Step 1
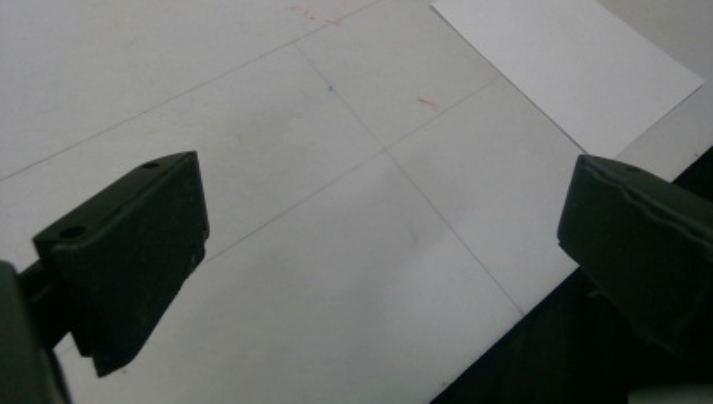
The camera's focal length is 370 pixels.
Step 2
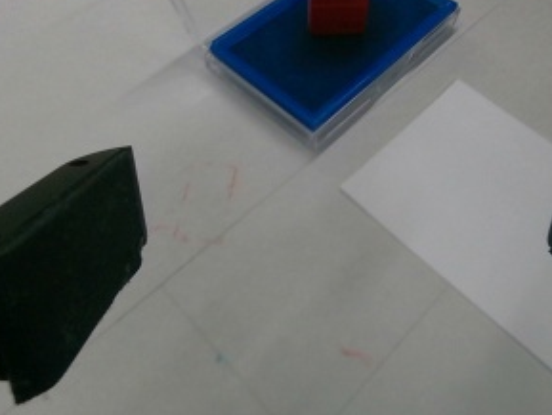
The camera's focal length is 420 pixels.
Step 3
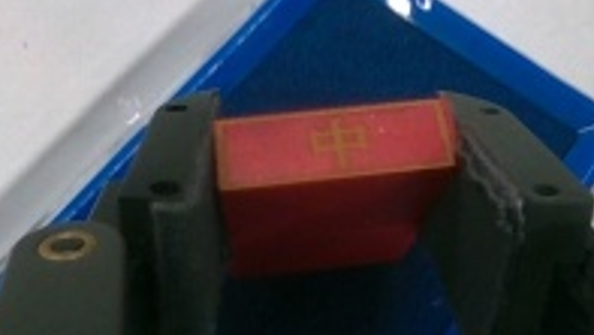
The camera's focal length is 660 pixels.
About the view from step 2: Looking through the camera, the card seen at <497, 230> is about 19.2 cm away.
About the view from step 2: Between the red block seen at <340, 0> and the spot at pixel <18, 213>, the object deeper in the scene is the red block seen at <340, 0>.
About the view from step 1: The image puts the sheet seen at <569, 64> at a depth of 23.5 cm.
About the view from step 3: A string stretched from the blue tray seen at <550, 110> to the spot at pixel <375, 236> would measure 6.6 cm.
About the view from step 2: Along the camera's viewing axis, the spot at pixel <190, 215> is 20.7 cm out.
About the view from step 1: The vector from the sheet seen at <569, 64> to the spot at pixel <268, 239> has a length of 21.4 cm.
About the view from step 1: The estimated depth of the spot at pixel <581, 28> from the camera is 24.9 cm.
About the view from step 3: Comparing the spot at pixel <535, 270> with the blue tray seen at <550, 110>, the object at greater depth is the blue tray seen at <550, 110>.
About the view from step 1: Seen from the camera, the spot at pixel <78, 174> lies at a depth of 18.6 cm.
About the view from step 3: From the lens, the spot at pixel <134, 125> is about 15.6 cm away.
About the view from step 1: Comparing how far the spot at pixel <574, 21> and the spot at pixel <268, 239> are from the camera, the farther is the spot at pixel <574, 21>.
